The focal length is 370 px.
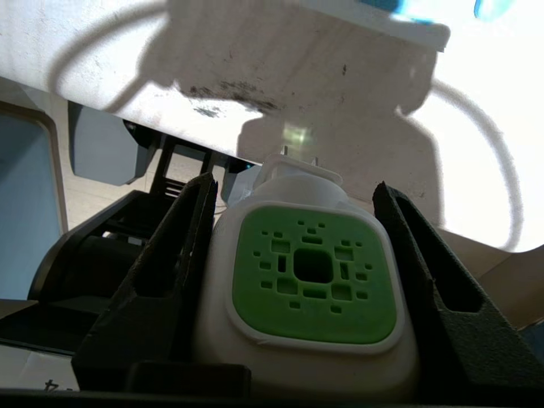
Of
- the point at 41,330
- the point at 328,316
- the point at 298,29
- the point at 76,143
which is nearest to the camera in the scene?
the point at 328,316

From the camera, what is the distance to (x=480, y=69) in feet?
0.597

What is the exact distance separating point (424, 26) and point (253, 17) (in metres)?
0.079

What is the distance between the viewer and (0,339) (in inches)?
11.50

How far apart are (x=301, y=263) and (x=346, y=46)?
133mm

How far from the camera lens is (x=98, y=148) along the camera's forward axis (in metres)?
0.899

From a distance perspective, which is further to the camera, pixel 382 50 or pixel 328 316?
pixel 382 50

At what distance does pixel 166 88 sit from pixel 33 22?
7.2 centimetres

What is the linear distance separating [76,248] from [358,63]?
0.354 metres

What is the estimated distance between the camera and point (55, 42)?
19.2cm

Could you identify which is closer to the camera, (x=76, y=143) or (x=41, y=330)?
(x=41, y=330)

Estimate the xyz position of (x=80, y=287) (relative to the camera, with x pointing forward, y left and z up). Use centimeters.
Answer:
(36.7, 19.5, -8.5)

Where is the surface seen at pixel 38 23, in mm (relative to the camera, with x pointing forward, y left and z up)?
(185, 120, 92)

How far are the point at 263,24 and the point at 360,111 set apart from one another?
7.1 centimetres

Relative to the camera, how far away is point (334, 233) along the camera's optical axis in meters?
0.089

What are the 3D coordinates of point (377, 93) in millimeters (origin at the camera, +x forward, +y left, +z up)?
(197, -56, 59)

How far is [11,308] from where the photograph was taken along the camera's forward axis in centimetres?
31.3

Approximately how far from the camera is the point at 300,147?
0.228 m

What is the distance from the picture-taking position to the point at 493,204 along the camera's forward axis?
9.93 inches

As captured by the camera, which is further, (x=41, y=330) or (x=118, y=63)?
(x=41, y=330)

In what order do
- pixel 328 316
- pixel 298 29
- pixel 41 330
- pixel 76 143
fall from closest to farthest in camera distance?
pixel 328 316, pixel 298 29, pixel 41 330, pixel 76 143

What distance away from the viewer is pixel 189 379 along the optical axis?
5.8 centimetres
